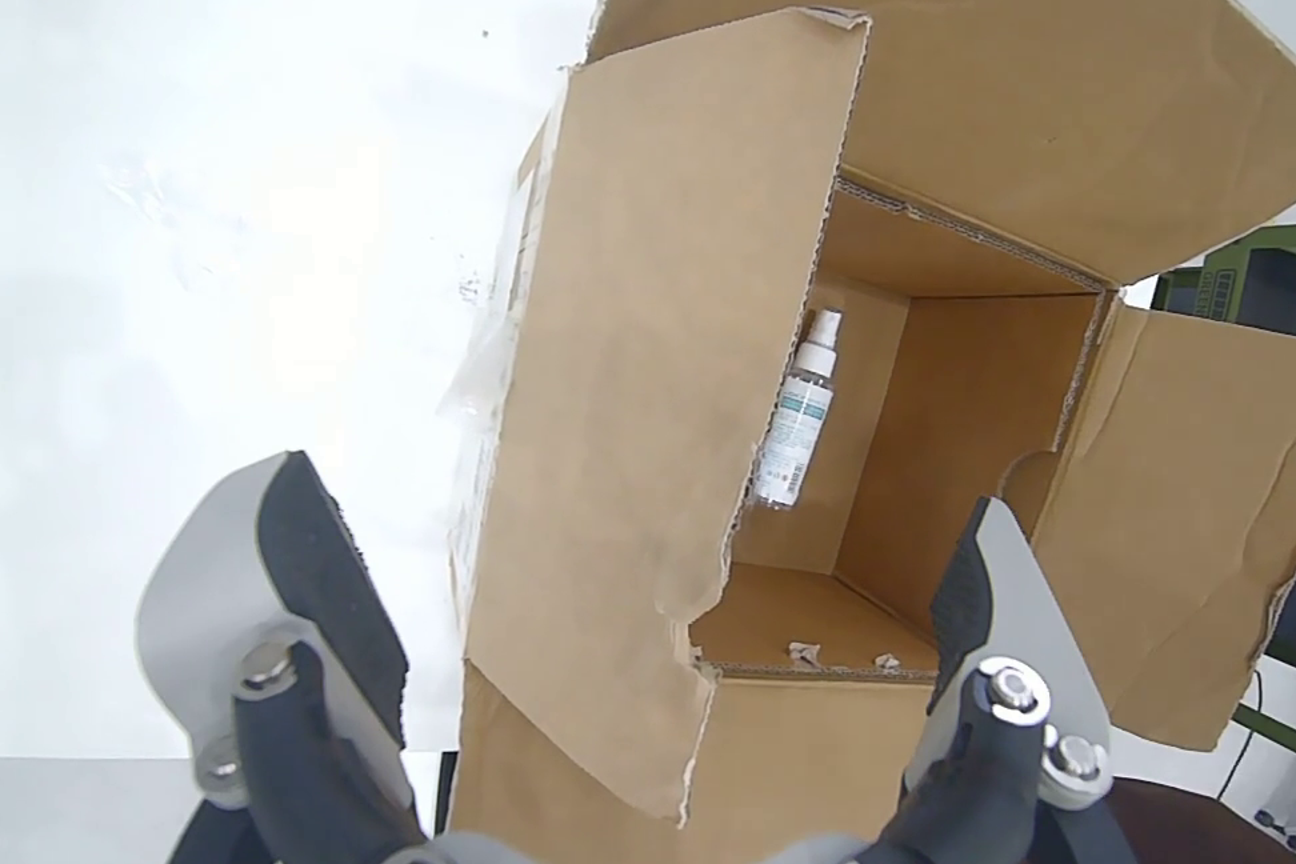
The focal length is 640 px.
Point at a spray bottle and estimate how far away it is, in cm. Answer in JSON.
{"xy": [800, 410], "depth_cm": 42.8}
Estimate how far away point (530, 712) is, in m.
0.23
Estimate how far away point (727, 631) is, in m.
0.35
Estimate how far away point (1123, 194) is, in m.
0.27
